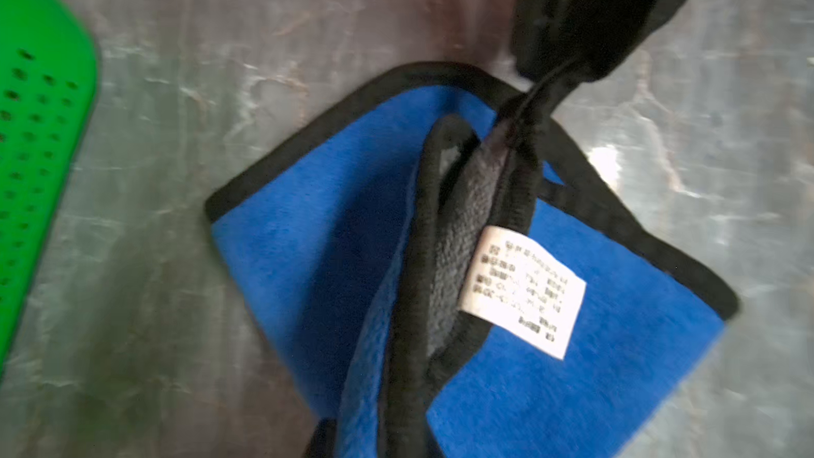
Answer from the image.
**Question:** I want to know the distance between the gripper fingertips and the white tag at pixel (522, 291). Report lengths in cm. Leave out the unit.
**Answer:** 5.9

